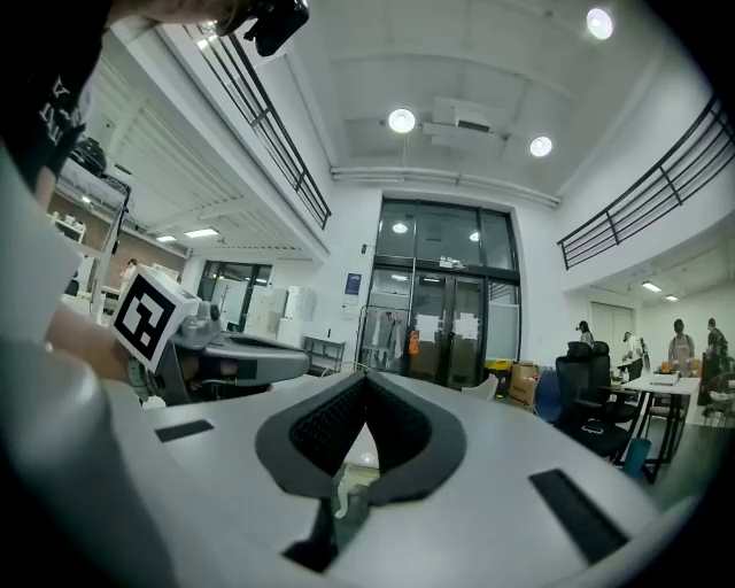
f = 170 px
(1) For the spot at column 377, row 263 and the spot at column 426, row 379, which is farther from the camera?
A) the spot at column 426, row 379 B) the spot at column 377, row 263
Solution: B)
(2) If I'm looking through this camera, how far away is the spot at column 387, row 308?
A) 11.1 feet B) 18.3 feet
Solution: A)
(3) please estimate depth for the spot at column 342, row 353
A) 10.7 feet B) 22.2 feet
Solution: A)
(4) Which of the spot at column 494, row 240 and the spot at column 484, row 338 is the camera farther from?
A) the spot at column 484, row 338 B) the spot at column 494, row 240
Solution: B)
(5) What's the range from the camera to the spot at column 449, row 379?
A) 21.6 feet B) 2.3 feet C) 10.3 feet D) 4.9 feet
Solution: C)
